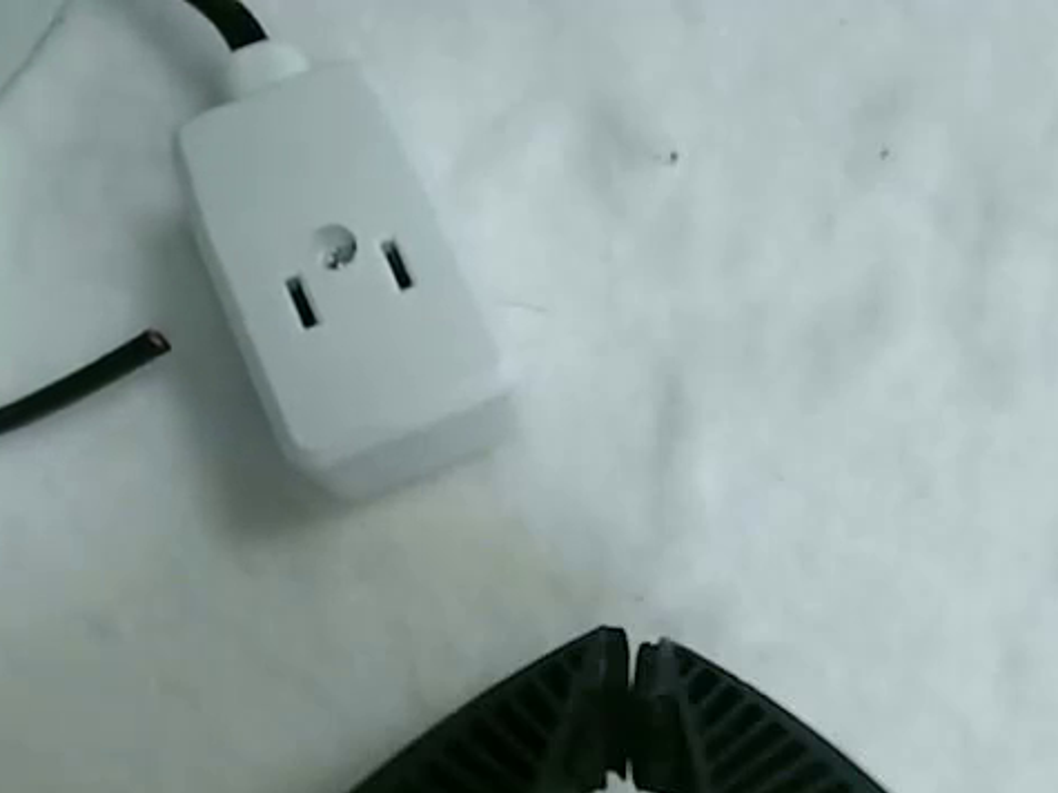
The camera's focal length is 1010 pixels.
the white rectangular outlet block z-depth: 12.5 centimetres
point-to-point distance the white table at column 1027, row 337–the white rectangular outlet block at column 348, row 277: 9.4 centimetres
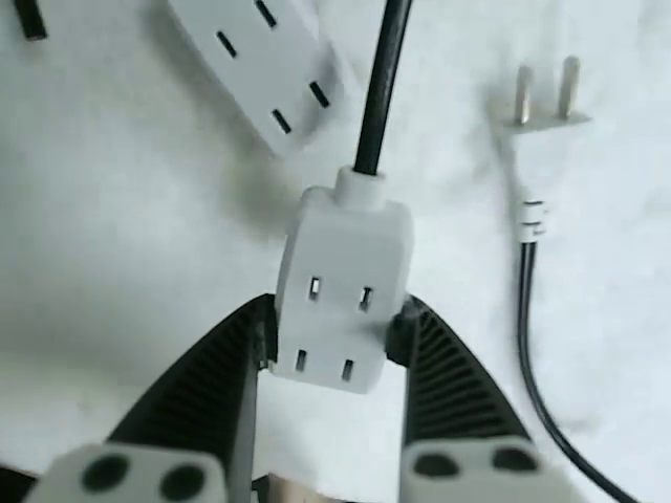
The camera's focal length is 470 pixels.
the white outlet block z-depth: 11.8 centimetres
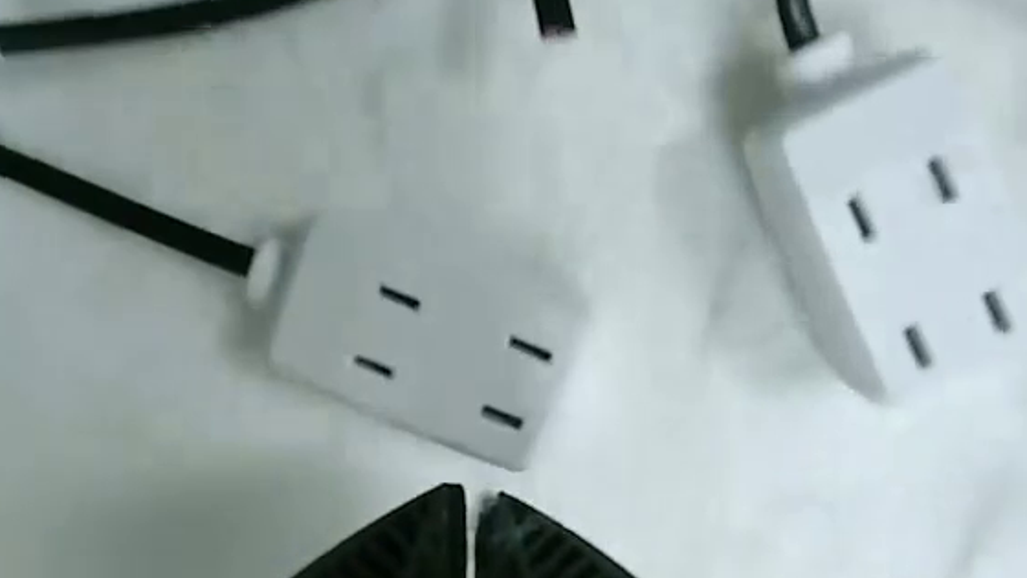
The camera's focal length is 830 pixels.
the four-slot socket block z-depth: 15.9 centimetres
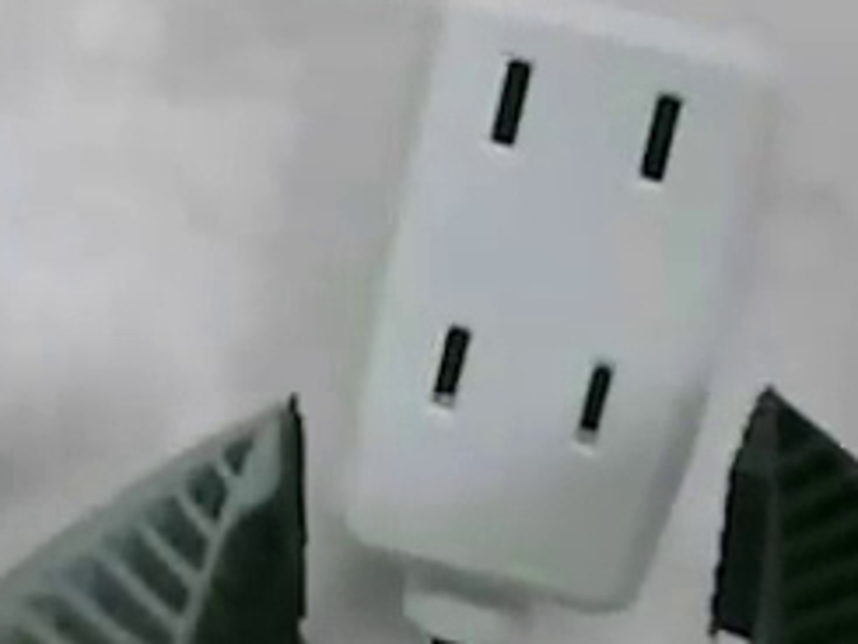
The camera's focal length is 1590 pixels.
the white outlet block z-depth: 12.5 centimetres
